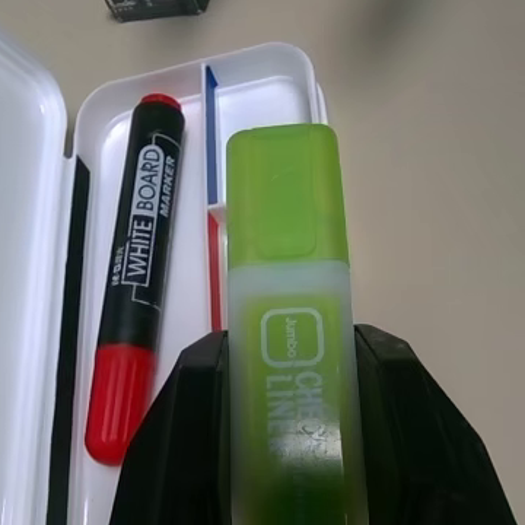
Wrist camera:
Operator: Which is farther from the spot the photo was taken from, the lime-green highlighter at (286, 340) or the red whiteboard marker at (134, 274)?
Robot: The red whiteboard marker.
